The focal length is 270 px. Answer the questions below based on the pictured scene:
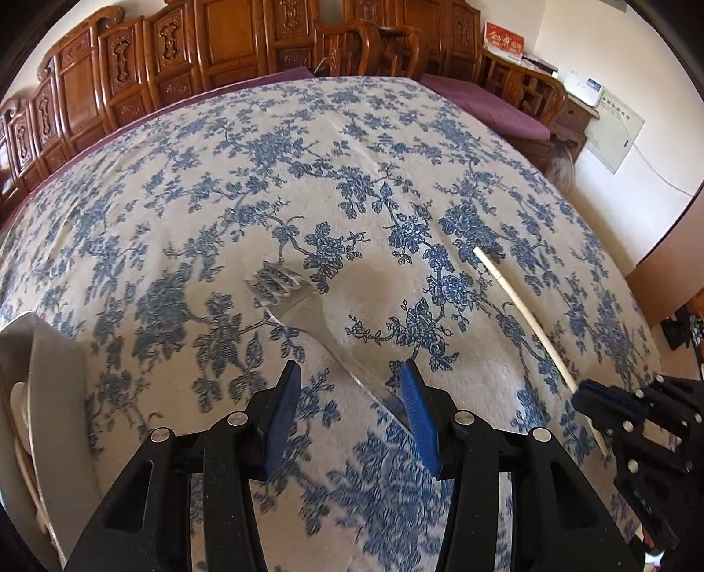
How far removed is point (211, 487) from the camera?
47 mm

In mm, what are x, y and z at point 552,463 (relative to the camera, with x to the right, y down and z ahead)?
(57, 46, 50)

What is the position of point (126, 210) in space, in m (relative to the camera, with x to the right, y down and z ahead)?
(-0.227, -0.090, 0.191)

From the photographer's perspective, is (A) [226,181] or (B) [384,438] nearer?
(B) [384,438]

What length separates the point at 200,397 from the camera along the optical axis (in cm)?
12.1

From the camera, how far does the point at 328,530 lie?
9.4cm

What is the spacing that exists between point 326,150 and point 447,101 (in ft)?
1.05

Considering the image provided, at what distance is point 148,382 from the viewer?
0.12 meters

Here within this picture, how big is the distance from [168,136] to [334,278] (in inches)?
13.94

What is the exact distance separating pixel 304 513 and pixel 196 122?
458 mm

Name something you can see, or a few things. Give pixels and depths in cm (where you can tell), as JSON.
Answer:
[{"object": "metal fork", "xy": [304, 308], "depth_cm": 15.0}, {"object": "white tray", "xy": [48, 387]}]

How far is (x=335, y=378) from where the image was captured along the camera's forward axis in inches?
5.25

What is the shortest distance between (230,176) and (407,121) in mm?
234

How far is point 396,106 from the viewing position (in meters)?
0.32

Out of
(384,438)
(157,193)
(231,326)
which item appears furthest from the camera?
(157,193)

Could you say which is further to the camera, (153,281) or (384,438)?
(153,281)

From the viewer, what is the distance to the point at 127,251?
0.546ft

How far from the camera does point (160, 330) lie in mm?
137
